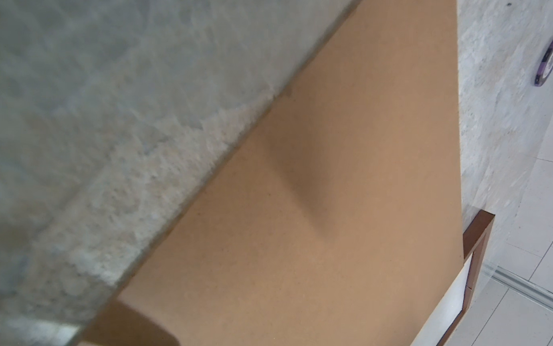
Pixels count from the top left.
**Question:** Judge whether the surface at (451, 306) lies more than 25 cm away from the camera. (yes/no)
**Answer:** yes

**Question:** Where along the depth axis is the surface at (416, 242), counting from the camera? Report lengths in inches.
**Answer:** 7.9

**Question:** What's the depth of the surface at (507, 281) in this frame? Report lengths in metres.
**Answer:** 0.747

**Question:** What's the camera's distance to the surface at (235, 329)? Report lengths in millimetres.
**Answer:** 101

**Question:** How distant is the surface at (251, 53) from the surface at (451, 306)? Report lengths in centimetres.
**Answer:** 51.0

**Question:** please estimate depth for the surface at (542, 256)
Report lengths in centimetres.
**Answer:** 62.4

